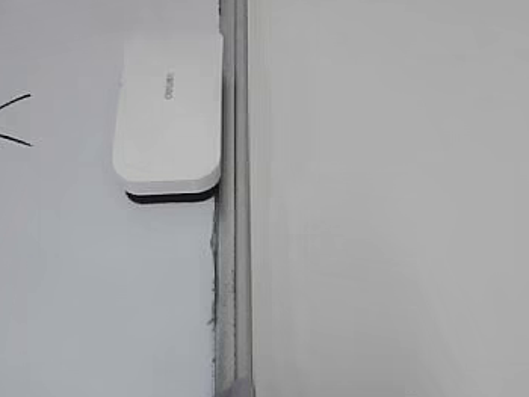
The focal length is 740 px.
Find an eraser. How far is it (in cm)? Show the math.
Position in the image: (170, 112)
Edges: (117, 116), (221, 118)
Span in pixels = √((221 − 117)² + (118 − 116)²) = 104 px
Actual span ≈ 6.0 cm
Depth = focal length × actual span / span in pixels = 740 × 6.0 / 104 = 42.7 cm
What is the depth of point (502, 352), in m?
0.334
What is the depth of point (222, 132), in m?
0.426
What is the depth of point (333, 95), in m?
0.444
